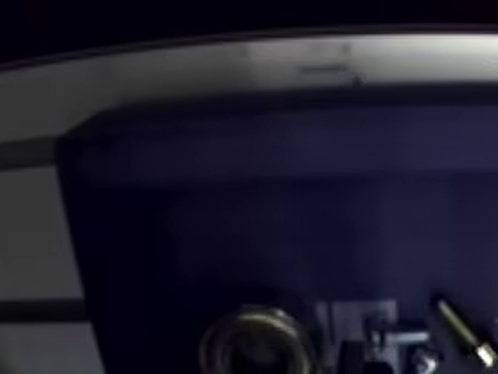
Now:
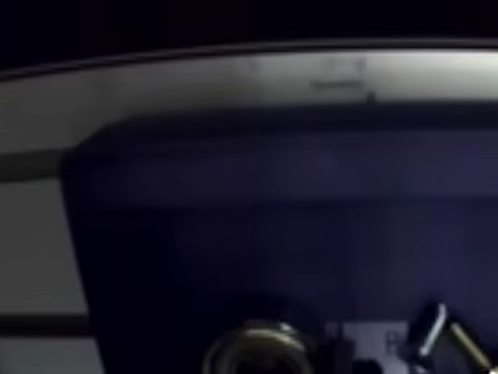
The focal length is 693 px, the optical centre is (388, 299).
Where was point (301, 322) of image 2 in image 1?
[294, 308]
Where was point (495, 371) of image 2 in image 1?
[483, 348]
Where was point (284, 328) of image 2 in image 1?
[279, 313]
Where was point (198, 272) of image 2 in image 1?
[191, 254]
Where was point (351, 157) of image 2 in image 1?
[336, 136]
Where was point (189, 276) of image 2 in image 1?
[182, 258]
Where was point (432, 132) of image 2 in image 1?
[414, 110]
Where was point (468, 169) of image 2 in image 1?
[450, 146]
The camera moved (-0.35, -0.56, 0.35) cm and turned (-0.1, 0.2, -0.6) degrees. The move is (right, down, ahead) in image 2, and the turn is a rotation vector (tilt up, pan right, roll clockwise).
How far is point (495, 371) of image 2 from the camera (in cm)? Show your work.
In image 1: (483, 348)
Lens distortion: small
Corrected for the turn = (483, 348) rotated by (0.1, -0.2, 0.6) degrees = (480, 348)
Disparity in y = 348 - 371 = -23 px
Pixels from centre = 348 - 299 = 49 px
Depth = (focal length * move down - pixels from centre * move ahead) / disparity = (693 * (-0.56) - 49 * 0.35) / (-23) = (-388.08 - 17.15) / (-23) = -405.23 / (-23) = 17.6 cm
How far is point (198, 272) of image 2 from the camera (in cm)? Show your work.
In image 1: (191, 254)
Lens distortion: too large to triangulate
Depth by eye ~ 17.5 cm
